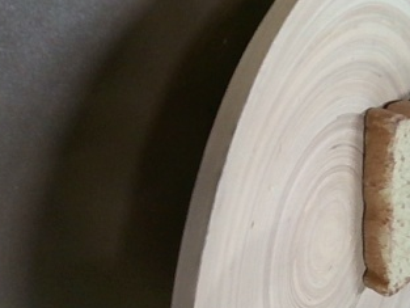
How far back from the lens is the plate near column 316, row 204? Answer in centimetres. 23.2 centimetres
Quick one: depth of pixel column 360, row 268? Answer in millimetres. 279 millimetres
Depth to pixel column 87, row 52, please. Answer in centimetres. 14.8 centimetres
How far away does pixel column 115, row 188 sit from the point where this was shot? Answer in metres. 0.165 metres
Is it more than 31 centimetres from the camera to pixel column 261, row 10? No
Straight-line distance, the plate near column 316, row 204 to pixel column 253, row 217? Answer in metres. 0.056 metres
